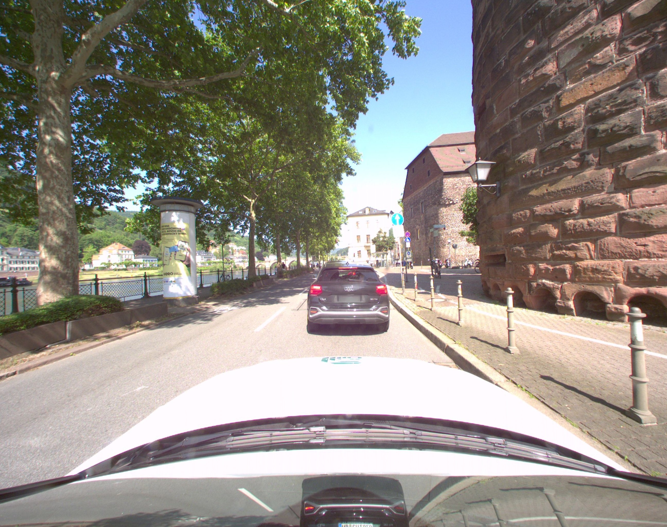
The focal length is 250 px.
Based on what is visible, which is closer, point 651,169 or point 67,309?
point 651,169

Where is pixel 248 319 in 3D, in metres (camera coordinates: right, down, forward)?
(-2.55, 1.60, 7.07)

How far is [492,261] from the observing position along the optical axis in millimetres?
7490

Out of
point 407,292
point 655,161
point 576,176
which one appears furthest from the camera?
point 407,292

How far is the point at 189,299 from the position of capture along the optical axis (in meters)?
10.1

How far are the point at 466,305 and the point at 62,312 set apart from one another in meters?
9.49

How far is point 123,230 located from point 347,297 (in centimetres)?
2098

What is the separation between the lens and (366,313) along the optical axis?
497cm

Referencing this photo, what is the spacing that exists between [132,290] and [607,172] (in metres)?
16.7

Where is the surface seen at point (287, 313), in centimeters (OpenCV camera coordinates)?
(-153, 151, 748)

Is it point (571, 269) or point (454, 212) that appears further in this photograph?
point (454, 212)

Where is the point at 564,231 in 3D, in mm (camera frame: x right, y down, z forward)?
(4594, -603, 5065)

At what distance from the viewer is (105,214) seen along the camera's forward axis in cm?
1261

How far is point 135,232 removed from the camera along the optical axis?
60.5 ft

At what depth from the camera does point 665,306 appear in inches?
162

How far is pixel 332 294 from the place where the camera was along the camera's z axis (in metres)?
4.97

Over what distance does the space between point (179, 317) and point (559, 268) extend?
1033cm

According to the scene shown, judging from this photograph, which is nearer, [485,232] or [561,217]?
[561,217]

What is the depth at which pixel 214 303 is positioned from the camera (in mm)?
10921

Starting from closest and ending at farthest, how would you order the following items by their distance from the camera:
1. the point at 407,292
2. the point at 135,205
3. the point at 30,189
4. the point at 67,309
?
1. the point at 67,309
2. the point at 407,292
3. the point at 30,189
4. the point at 135,205

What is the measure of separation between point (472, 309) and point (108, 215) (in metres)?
16.9

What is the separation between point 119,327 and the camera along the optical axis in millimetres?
6530

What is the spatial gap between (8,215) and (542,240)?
772 inches
